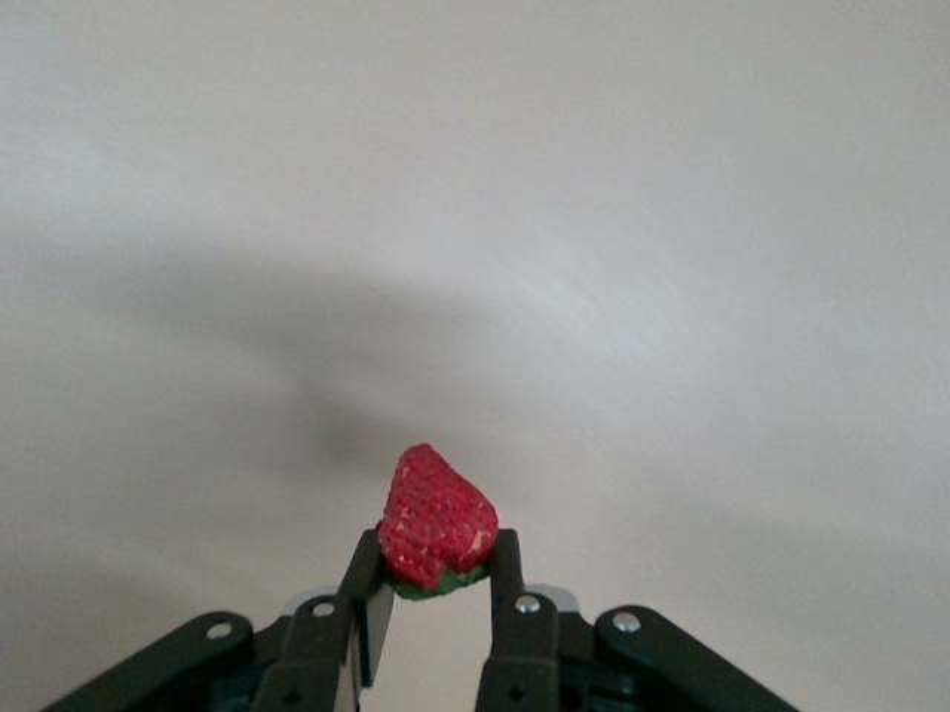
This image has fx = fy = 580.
Prompt: Tell me the width of the red strawberry in the real world. Report lengths in cm. A rough figure will do. Digits only.
Response: 3

